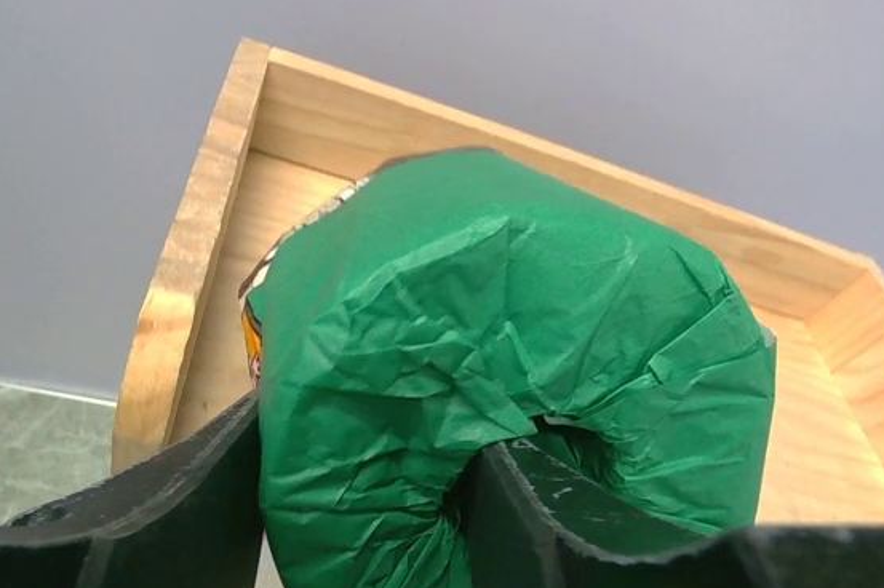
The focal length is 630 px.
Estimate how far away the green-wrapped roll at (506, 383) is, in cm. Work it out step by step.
Physical size ≈ 9.6 cm
Opposite edges: (268, 536), (711, 253)
Size in pixels = √((711 − 268)² + (536 − 253)²) = 526 px
Depth = focal length × physical size ÷ size in pixels = 630 × 9.6 ÷ 526 = 11.5 cm
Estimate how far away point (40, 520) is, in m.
0.07
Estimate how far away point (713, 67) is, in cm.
41.1
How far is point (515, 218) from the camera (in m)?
0.10
